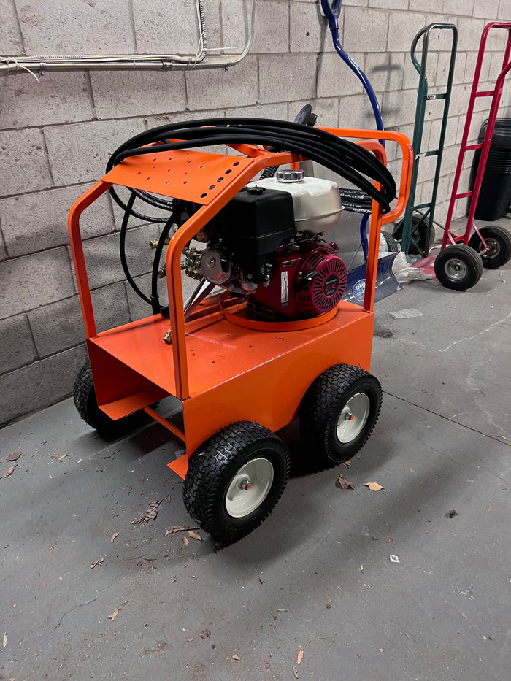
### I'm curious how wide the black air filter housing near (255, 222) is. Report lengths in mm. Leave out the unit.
194

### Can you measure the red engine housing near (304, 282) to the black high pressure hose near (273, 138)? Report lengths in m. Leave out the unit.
0.42

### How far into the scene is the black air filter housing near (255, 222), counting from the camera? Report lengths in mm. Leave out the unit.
1543

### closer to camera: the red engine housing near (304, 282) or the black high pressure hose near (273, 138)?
black high pressure hose

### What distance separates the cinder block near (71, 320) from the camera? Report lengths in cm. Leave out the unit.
222

